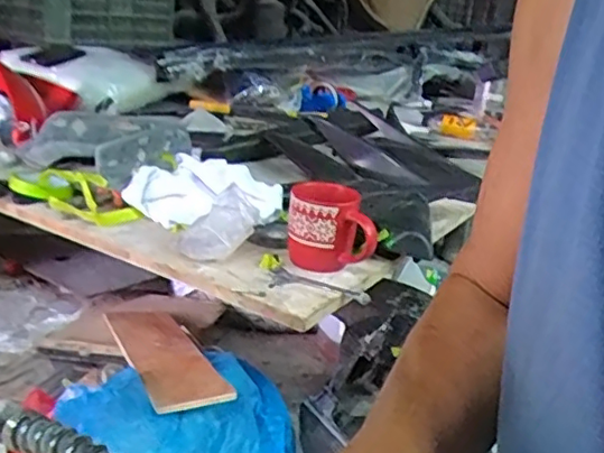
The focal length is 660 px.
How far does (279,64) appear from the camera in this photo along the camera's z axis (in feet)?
5.741

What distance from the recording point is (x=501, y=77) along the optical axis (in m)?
2.008

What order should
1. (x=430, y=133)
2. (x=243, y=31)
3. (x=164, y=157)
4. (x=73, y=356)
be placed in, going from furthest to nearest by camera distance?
(x=243, y=31) → (x=430, y=133) → (x=73, y=356) → (x=164, y=157)

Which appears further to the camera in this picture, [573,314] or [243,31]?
[243,31]

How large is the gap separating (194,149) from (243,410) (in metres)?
0.490

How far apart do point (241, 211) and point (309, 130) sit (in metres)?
0.554

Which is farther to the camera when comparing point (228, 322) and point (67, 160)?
point (228, 322)

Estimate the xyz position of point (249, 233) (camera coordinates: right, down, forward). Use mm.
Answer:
(-69, 9, 871)

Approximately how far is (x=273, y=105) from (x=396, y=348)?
67.7cm

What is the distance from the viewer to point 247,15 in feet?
9.200

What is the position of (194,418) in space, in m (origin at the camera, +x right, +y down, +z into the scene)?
(-0.156, 0.280, 0.975)

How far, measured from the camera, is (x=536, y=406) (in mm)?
271

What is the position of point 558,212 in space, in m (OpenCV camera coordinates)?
(0.106, -0.006, 0.272)

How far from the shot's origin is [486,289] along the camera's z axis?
389 millimetres

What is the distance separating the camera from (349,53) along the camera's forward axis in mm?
1991

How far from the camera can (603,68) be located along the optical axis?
0.831ft

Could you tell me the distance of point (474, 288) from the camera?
39.4cm

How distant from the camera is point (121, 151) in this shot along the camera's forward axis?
3.389 feet

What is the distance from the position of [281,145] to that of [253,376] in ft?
1.503

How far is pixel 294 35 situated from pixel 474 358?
8.745 feet

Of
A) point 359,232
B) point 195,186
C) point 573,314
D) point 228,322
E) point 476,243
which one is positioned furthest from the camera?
point 228,322

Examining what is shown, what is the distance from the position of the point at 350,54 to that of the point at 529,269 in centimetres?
178.6

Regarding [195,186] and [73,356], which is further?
[73,356]
